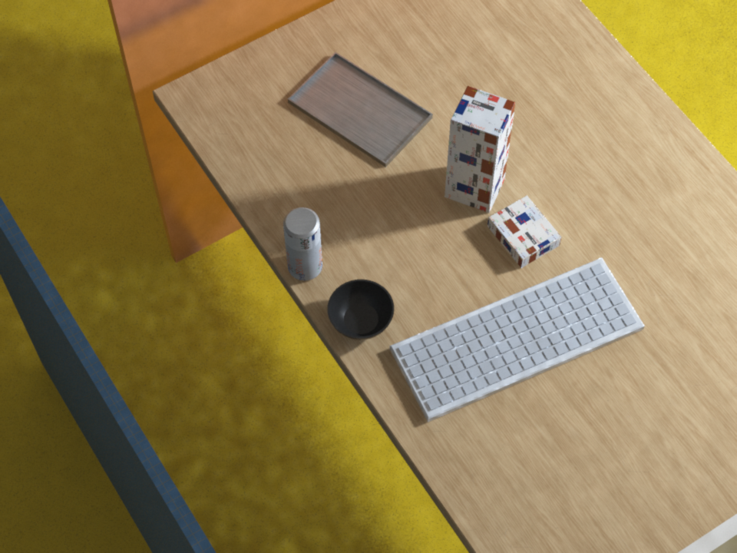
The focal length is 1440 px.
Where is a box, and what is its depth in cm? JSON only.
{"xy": [478, 148], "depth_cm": 211.5}
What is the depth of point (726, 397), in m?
2.10
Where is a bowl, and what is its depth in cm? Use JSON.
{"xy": [360, 309], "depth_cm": 216.6}
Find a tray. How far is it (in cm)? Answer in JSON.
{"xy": [360, 109], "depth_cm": 234.7}
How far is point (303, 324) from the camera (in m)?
2.91
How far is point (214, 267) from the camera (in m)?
2.97
